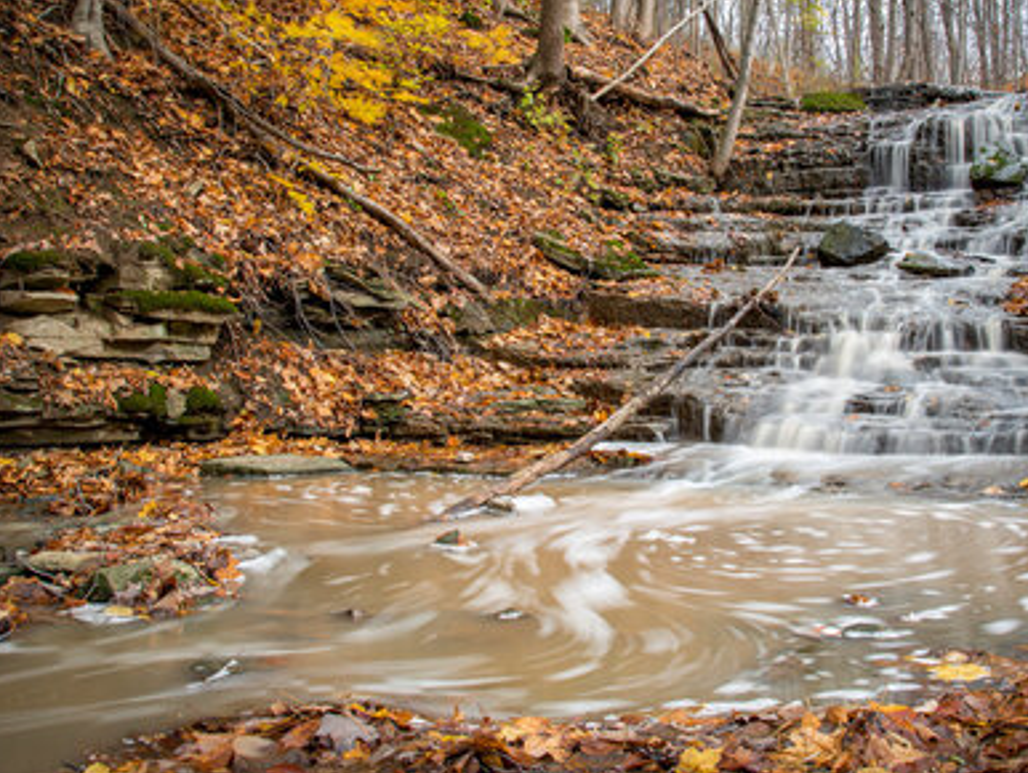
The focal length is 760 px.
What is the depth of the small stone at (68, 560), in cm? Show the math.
Edges: (22, 561), (103, 561)
Actual size ~ 37.8 cm
Size in the image = 103 - 22 = 81 px
Depth = focal length * actual size / size in the image = 760 * 37.8 / 81 = 354.7 cm
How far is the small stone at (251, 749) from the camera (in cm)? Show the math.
Edges: (231, 746), (277, 746)
Actual size ~ 11.9 cm
Size in the image = 277 - 231 = 46 px
Depth = focal length * actual size / size in the image = 760 * 11.9 / 46 = 196.6 cm
